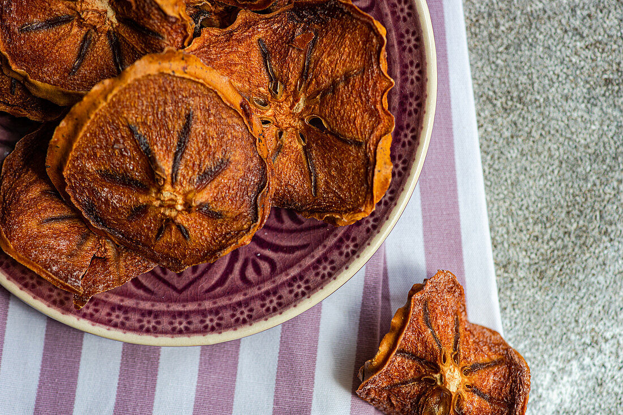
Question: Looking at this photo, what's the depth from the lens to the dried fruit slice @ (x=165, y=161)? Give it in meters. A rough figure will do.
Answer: Roughly 0.19 m.

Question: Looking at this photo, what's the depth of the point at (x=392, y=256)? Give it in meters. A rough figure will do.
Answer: Roughly 0.26 m.

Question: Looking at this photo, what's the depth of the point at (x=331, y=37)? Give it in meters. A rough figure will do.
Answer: Roughly 0.21 m.

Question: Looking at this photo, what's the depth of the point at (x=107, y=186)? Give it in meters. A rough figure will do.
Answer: Roughly 0.20 m.

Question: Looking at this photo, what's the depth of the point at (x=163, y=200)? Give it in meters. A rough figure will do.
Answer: Roughly 0.19 m.

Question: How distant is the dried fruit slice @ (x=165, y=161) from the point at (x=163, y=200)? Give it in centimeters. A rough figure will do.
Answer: I get 1 cm.

